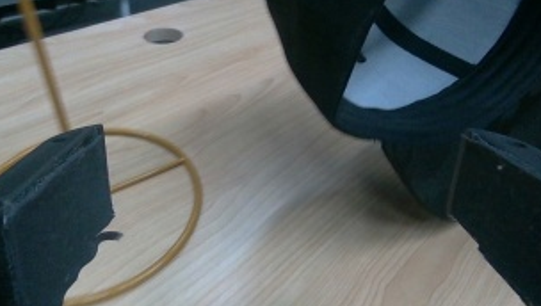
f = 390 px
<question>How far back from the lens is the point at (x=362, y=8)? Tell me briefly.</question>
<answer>141mm.</answer>
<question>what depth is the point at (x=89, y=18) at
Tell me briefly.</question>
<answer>Looks like 1927mm.</answer>
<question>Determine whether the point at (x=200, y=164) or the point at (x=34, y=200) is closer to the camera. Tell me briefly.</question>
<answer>The point at (x=34, y=200), by the look of it.</answer>
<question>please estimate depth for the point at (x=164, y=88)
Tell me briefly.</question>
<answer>387mm.</answer>
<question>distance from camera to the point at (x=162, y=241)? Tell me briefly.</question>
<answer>Maybe 248mm.</answer>
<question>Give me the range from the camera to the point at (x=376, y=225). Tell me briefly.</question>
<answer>Depth: 275mm.</answer>
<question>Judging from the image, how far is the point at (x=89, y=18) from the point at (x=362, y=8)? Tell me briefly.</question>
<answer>Looks like 2140mm.</answer>
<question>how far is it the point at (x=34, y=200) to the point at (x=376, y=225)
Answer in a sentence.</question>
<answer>I get 244mm.</answer>
